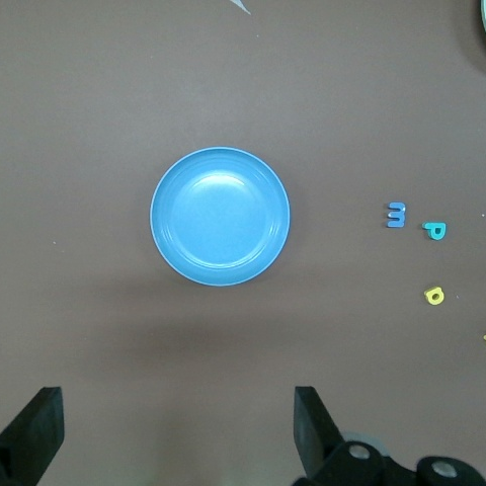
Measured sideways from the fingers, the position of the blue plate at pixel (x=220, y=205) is 3.2 centimetres right.
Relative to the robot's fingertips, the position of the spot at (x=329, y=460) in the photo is lower.
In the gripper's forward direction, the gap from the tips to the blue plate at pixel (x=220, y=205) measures 41.5 centimetres.
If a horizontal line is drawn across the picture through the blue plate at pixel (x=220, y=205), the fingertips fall below it.
